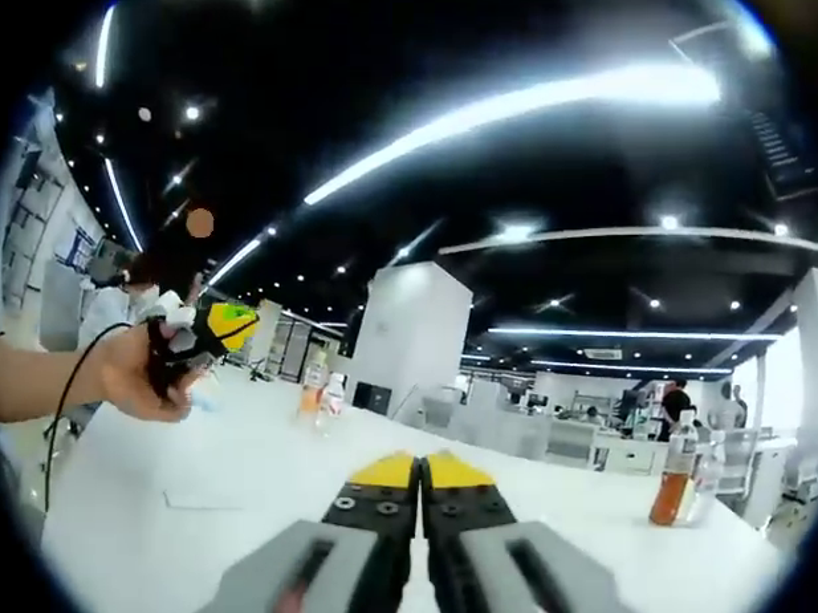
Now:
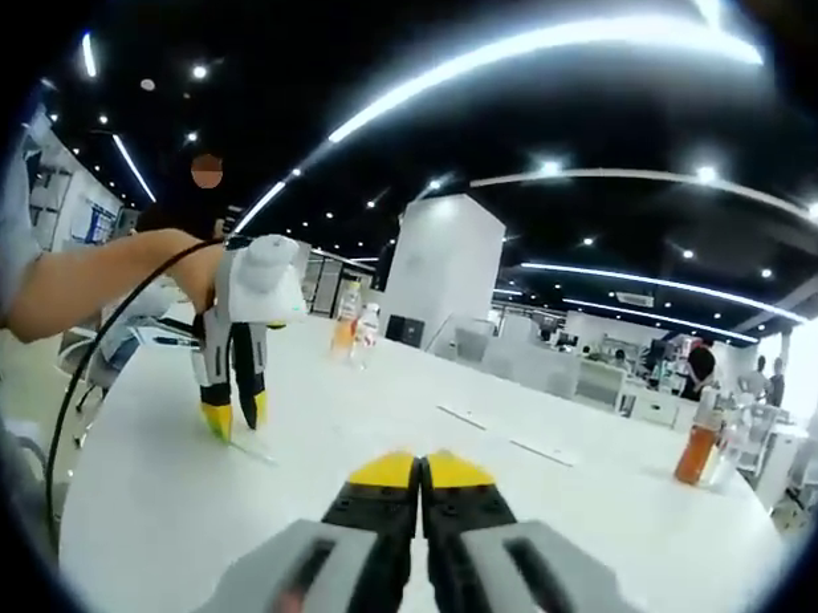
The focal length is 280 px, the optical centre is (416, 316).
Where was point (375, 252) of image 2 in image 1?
[344, 318]
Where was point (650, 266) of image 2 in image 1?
[617, 320]
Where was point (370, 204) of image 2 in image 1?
[340, 270]
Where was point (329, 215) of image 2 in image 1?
[300, 278]
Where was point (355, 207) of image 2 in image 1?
[326, 271]
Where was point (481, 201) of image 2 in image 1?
[449, 268]
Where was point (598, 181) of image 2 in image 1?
[565, 242]
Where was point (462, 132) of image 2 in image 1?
[432, 199]
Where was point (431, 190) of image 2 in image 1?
[400, 257]
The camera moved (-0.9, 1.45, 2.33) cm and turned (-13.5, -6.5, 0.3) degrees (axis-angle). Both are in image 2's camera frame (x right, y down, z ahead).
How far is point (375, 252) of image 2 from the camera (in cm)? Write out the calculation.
Match in image 1: (344, 318)
Lens distortion: small
Without the rotation = (344, 318) rotated by (13.5, 6.5, -0.3) degrees = (376, 252)
Parallax in x = 376 - 375 = 1 px, too small to triangulate
Depth by eye ≈ 508.1 cm
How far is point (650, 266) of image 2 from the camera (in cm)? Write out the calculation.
Match in image 1: (617, 320)
Lens distortion: too large to triangulate
Depth by eye ≈ 355.5 cm
